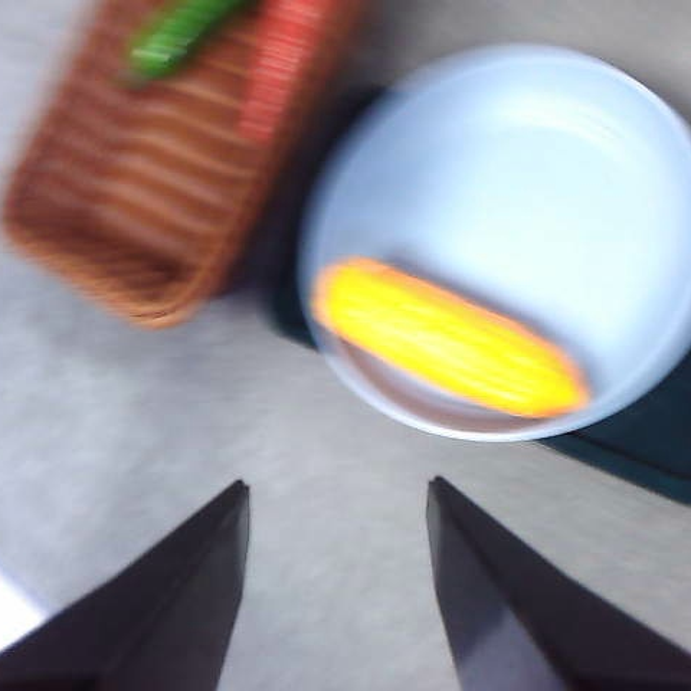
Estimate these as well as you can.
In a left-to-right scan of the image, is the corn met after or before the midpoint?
after

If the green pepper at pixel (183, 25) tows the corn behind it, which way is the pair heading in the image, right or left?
left

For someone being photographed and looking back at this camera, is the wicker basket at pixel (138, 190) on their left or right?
right

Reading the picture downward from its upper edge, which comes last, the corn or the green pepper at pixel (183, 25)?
the corn

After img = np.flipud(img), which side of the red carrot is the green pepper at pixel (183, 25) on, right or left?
left

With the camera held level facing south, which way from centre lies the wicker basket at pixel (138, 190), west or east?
east

